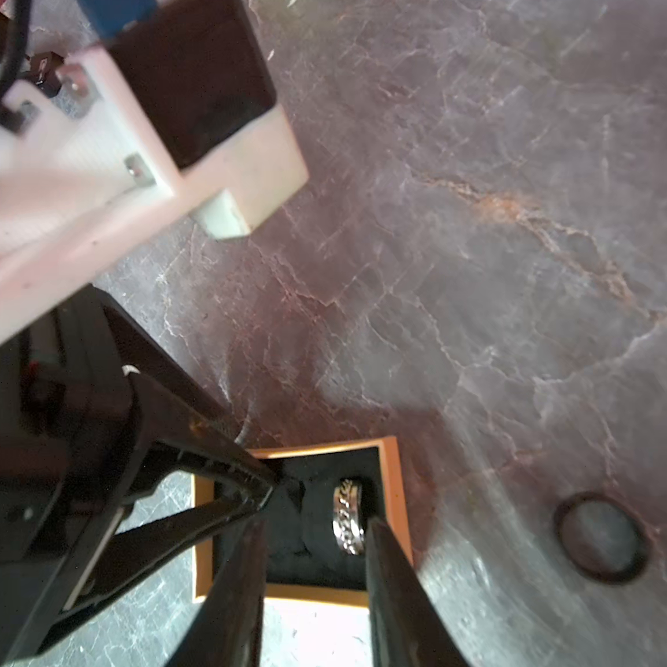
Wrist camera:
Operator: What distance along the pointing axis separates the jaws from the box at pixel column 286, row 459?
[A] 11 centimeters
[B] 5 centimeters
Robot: [B]
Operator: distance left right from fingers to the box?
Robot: 1 centimeter left.
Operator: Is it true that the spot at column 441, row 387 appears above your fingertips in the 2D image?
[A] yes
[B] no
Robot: [A]
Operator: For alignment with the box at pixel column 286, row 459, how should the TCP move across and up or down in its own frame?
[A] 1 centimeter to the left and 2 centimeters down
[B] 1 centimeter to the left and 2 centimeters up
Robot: [A]
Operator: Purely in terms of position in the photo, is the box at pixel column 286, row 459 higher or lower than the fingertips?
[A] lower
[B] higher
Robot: [B]
